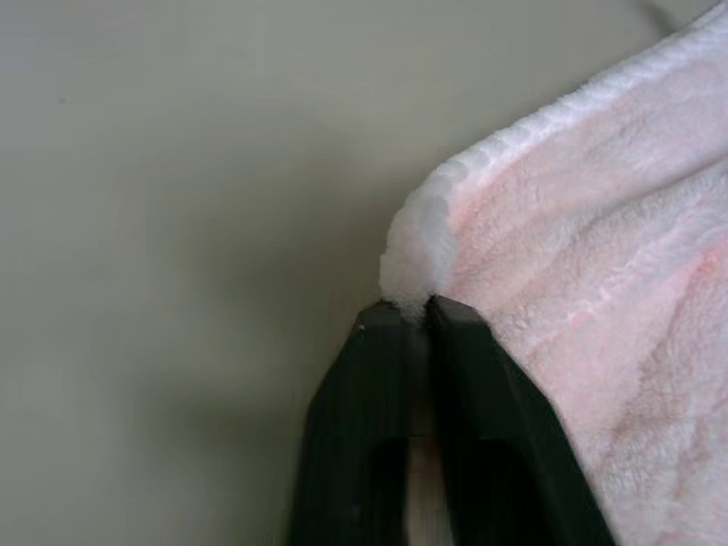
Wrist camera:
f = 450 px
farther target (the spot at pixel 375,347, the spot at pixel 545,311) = spot at pixel 545,311
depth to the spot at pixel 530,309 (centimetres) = 9.8
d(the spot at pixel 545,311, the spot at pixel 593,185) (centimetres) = 4.2
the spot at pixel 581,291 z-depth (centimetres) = 10.2
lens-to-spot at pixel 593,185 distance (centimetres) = 11.8
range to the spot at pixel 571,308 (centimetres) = 10.0
